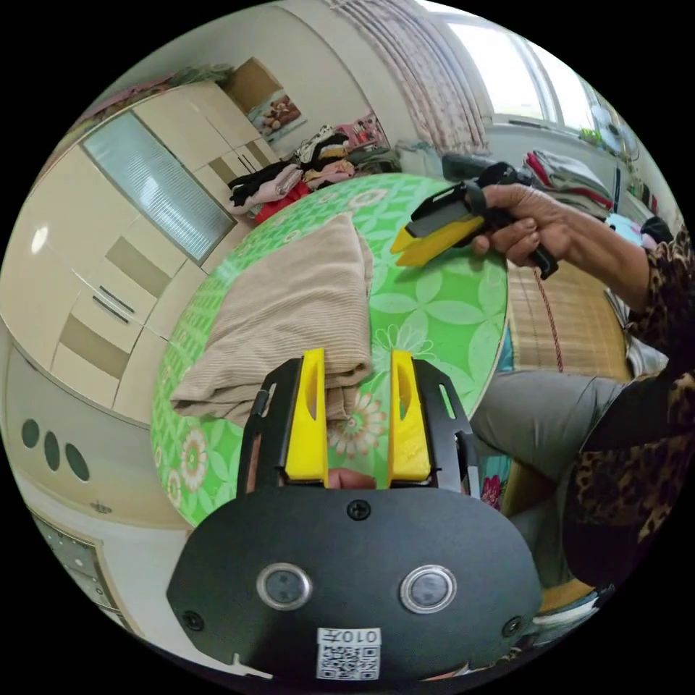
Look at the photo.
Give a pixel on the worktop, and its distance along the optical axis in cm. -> (434, 305), 22.5 cm
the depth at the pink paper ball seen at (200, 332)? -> no pink paper ball in view
